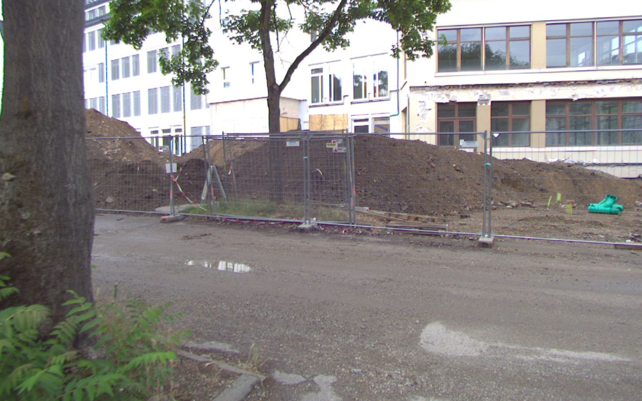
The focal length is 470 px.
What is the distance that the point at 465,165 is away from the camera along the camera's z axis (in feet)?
54.3

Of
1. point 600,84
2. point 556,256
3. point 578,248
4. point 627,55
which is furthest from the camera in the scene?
point 627,55

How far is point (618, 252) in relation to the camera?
8.18 metres

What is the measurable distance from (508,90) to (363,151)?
15.6 metres

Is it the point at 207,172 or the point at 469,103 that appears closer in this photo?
the point at 207,172

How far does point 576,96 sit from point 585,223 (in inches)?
742

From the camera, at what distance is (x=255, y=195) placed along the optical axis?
11.8m

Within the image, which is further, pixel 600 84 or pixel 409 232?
pixel 600 84

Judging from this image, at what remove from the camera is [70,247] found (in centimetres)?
771

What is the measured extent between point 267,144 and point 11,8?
7588mm

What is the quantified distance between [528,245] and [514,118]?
20.7 m

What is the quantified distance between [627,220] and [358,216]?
6.67 metres

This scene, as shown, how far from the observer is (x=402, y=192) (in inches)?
543

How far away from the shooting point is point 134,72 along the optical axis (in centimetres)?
4849

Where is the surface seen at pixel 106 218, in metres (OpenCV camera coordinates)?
(-5.23, 0.44, 11.10)

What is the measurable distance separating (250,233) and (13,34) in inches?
275

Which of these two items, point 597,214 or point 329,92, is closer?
point 597,214

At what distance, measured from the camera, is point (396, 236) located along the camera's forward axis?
9.29m

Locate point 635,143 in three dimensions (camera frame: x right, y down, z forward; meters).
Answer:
(16.82, -3.00, 26.74)

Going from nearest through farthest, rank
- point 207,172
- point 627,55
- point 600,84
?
point 207,172 → point 600,84 → point 627,55

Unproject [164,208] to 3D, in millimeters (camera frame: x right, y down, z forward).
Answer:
(-4100, 207, 11981)

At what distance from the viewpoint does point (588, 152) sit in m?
27.0

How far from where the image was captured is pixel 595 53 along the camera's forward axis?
3211 cm
